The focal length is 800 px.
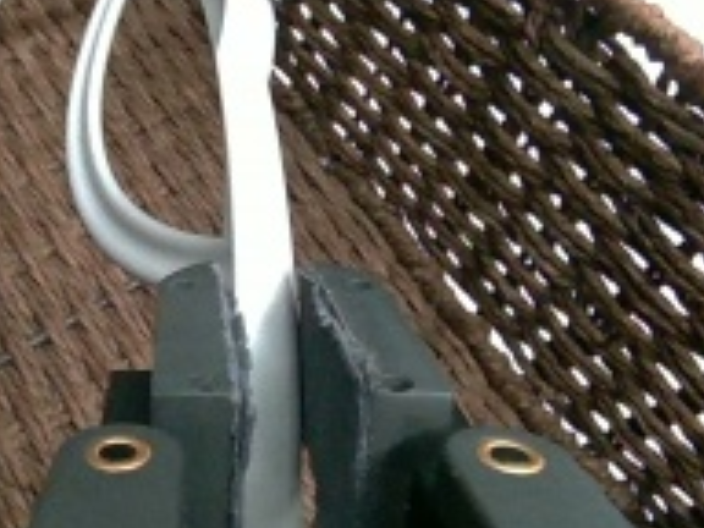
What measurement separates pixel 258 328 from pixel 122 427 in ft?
0.102

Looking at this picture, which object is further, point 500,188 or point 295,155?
point 295,155

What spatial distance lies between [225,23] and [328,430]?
84mm

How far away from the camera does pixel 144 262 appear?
0.135m

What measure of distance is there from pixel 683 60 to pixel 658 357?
7.9cm

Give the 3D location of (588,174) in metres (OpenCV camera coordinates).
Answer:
(0.058, -0.022, 0.215)

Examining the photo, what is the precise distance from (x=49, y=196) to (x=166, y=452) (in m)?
0.203

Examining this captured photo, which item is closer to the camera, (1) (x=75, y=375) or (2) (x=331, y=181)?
(1) (x=75, y=375)

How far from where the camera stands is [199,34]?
30.3 cm

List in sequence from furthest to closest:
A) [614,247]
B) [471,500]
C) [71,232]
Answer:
[71,232] → [614,247] → [471,500]

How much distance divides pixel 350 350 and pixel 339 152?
0.683 ft

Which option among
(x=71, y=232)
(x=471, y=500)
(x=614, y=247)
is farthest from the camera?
(x=71, y=232)

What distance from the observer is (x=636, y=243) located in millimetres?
214

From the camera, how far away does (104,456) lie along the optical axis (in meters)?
0.069

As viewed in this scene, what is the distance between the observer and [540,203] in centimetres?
23.1

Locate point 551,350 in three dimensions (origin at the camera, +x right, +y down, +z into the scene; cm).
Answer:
(5.7, 2.6, 25.0)

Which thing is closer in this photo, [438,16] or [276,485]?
[276,485]

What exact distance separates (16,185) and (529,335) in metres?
0.169

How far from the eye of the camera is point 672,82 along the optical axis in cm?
18.6

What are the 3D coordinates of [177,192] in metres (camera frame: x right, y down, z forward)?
(-0.059, -0.024, 0.265)

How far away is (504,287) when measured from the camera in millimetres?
256

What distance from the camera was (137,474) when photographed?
0.066 meters

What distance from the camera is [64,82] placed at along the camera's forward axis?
0.274m
